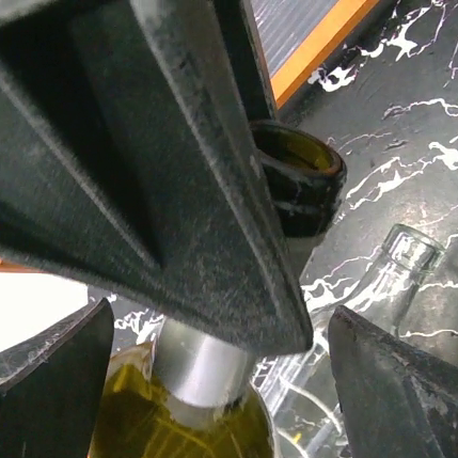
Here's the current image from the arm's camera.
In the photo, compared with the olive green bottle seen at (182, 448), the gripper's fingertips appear higher.
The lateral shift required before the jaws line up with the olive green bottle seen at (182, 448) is 0.4 in left.
